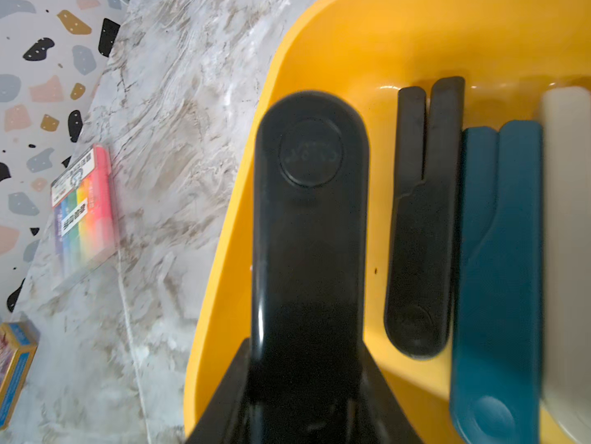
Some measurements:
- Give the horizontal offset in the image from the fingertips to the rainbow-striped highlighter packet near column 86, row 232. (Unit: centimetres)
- That's 24.0 centimetres left.
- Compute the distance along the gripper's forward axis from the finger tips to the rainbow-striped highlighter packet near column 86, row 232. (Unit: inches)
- It's 7.4 inches.
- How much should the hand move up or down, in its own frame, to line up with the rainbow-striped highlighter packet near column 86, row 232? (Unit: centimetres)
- Move the gripper 8.0 centimetres down.
